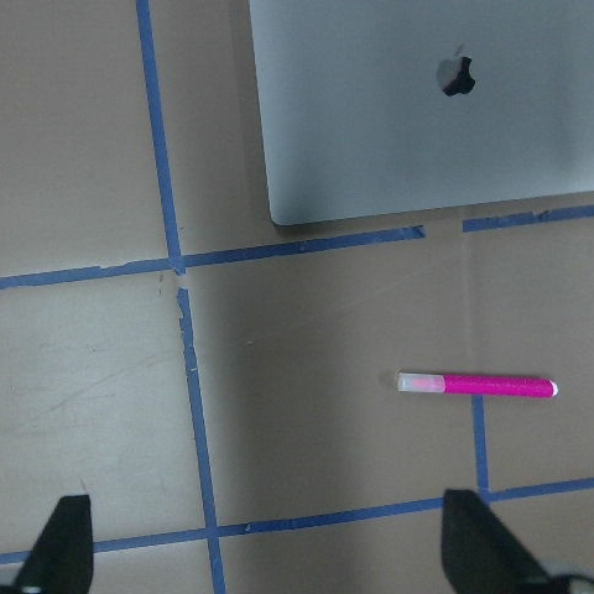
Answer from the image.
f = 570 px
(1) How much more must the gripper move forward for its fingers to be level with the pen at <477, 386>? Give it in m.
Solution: 0.316 m
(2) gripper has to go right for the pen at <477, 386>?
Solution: Yes
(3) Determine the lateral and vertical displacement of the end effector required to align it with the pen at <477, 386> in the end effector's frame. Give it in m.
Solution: Right: 0.201 m; down: 0.051 m
